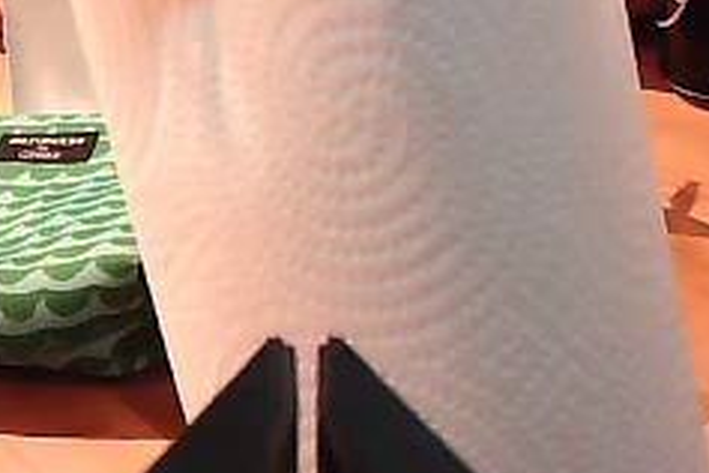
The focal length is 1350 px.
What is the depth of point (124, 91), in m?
0.25
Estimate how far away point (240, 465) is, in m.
0.10
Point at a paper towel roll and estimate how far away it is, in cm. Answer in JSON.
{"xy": [378, 133], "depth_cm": 21.9}
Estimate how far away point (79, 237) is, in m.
0.52
